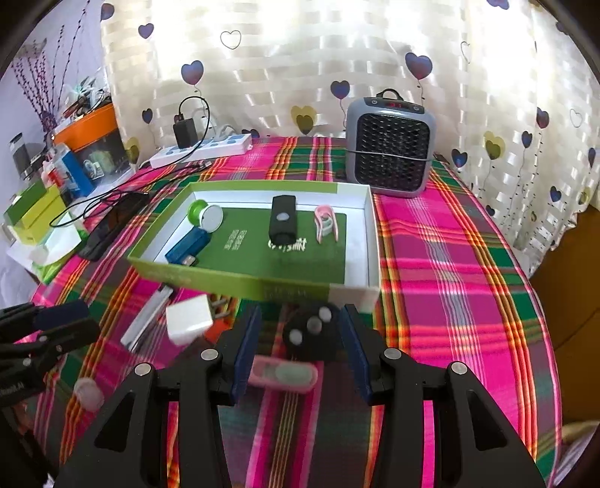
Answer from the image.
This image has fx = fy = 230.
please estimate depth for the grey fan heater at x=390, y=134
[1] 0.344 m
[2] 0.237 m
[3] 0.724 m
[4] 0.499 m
2

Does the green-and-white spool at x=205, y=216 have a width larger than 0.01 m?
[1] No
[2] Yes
2

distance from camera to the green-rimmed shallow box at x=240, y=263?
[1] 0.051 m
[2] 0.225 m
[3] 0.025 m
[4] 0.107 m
2

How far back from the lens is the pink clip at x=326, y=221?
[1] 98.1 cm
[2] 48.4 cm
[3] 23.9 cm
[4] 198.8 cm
3

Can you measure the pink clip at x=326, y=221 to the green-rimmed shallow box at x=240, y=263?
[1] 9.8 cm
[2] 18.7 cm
1

